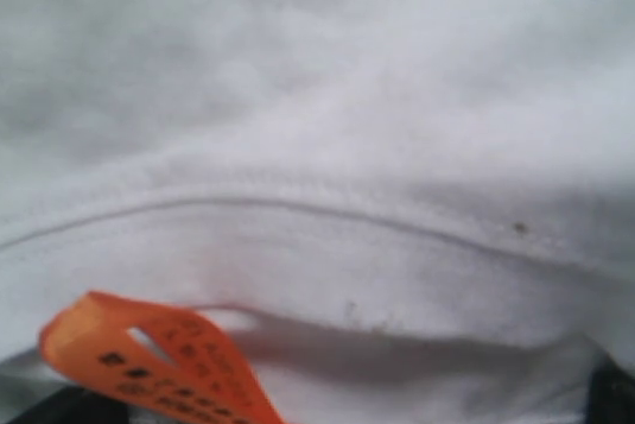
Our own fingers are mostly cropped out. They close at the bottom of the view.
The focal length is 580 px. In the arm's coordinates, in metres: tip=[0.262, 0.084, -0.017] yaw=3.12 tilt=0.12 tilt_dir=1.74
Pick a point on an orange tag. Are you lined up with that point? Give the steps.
Orange tag: at (208, 388)
Where the gripper would land: (360, 414)
Gap right in the image ≈ -0.024 m
Gap up in the image ≈ 0.022 m
Image right, in the arm's axes = (cos(yaw), sin(yaw)) = (cos(3.12), sin(3.12)) = (-1.000, 0.022)
Image up, in the arm's axes = (-sin(yaw), cos(yaw)) = (-0.022, -1.000)
Move = gap right * image right + gap up * image up = -0.024 * (-1.000, 0.022) + 0.022 * (-0.022, -1.000) = (0.024, -0.023) m
New position = tip + move = (0.262, 0.084) + (0.024, -0.023) = (0.286, 0.061) m
Distance to move = sqrt(0.024^2 + (-0.023)^2) = 0.033 m
Lined up (within 0.02 m)? 0.033 >= 0.02, so no
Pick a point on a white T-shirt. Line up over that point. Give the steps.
White T-shirt: at (245, 125)
Where the gripper would land: (360, 414)
Gap right in the image ≈ -0.018 m
Gap up in the image ≈ 0.061 m
Image right, in the arm's axes = (cos(yaw), sin(yaw)) = (cos(3.12), sin(3.12)) = (-1.000, 0.022)
Image up, in the arm's axes = (-sin(yaw), cos(yaw)) = (-0.022, -1.000)
Move = gap right * image right + gap up * image up = -0.018 * (-1.000, 0.022) + 0.061 * (-0.022, -1.000) = (0.017, -0.061) m
New position = tip + move = (0.262, 0.084) + (0.017, -0.061) = (0.279, 0.023) m
Distance to move = sqrt(0.017^2 + (-0.061)^2) = 0.063 m
Lined up before moving (within 0.02 m)? 0.063 >= 0.02, so no
